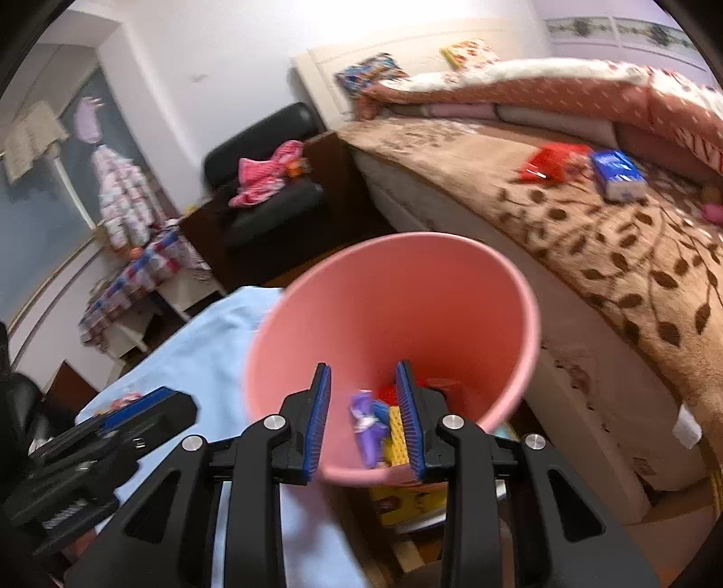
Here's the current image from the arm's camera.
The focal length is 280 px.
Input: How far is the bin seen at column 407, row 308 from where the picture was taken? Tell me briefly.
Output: Somewhere near 30.2 centimetres.
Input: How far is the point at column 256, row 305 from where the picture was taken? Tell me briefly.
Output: Somewhere near 35.2 centimetres.
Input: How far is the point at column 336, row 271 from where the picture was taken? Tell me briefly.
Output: Somewhere near 28.5 centimetres.
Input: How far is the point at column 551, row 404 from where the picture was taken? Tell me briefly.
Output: Somewhere near 35.8 centimetres.
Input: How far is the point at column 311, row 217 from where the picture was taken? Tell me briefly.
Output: Somewhere near 127.7 centimetres.
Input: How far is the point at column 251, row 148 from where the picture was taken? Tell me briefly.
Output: Somewhere near 143.7 centimetres.
